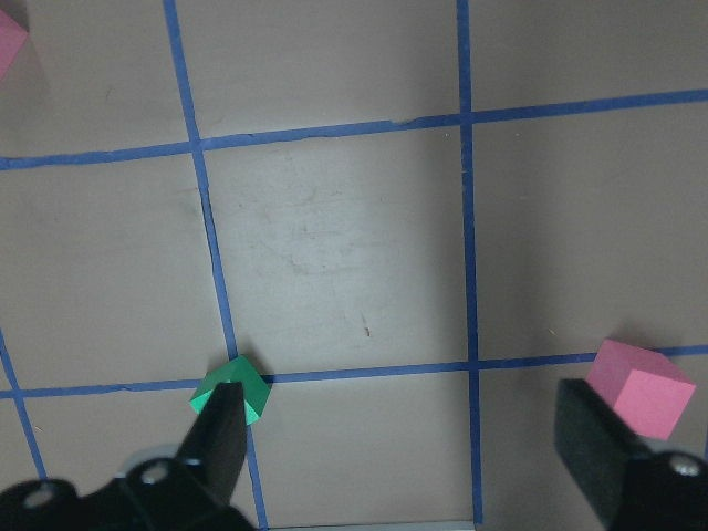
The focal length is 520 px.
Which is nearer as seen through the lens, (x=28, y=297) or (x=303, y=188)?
(x=303, y=188)

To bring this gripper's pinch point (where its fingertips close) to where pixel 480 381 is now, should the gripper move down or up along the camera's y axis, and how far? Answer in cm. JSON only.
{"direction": "down", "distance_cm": 7.9}

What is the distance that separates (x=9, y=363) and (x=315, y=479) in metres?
0.343

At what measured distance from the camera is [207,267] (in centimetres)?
49.5

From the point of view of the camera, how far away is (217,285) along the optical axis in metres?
0.500

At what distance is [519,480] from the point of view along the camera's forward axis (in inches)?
21.77

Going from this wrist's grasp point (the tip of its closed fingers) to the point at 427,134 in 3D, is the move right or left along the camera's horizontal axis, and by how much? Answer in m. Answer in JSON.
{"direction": "right", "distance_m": 0.045}

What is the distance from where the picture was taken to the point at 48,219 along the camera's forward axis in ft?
1.596

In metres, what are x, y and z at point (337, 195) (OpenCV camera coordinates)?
(-0.023, -0.062, 0.470)

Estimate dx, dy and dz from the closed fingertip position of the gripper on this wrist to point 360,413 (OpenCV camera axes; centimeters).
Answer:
(-1.4, 11.6, 37.7)

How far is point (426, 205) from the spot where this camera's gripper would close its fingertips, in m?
0.326

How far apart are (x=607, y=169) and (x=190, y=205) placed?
37.5 cm

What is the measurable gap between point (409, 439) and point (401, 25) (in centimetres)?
39.9

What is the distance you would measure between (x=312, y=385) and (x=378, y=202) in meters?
0.200

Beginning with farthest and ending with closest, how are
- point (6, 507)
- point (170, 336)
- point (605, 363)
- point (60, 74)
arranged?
point (170, 336) → point (605, 363) → point (60, 74) → point (6, 507)

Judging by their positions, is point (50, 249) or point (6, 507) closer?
point (6, 507)

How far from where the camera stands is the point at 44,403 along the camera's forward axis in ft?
1.796

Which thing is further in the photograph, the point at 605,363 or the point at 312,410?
the point at 312,410

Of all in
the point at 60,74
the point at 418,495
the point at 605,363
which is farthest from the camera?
the point at 418,495

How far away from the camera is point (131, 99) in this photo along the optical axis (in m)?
0.451

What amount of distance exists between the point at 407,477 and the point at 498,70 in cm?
41.7

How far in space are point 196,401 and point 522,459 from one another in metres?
0.339

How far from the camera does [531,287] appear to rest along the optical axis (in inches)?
19.20

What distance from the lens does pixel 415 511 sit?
57.1 cm

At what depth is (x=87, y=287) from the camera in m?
0.505

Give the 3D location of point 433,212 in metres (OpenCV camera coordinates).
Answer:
(0.064, -0.046, 0.471)

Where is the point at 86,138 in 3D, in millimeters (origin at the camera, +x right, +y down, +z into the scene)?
(-247, -112, 463)
